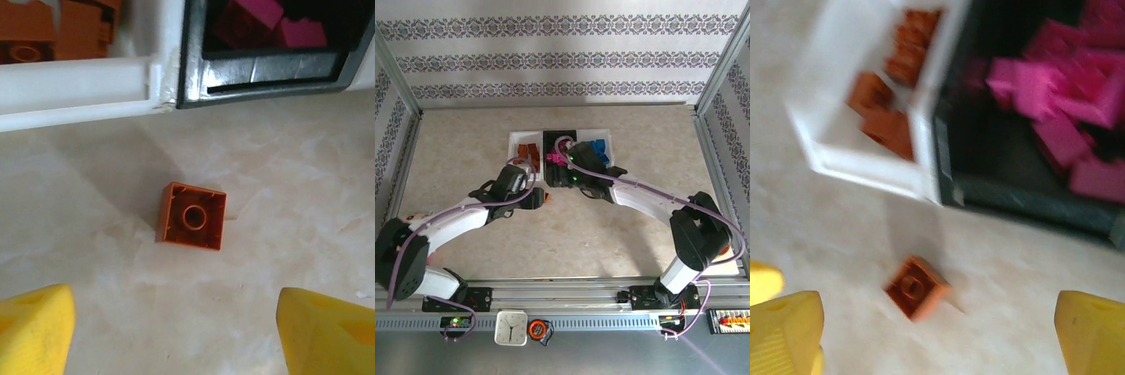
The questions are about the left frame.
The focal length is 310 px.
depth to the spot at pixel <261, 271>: 8 in
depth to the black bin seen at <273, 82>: 7 in
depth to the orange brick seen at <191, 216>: 7 in
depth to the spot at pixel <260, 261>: 8 in
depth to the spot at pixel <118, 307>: 6 in
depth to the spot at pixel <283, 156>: 8 in
